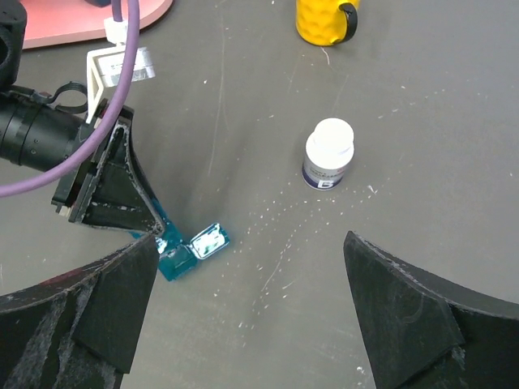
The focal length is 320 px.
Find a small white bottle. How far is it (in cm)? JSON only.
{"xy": [330, 149], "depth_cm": 31.7}
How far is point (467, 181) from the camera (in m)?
0.383
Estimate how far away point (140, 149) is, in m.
0.421
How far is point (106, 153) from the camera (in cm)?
26.4
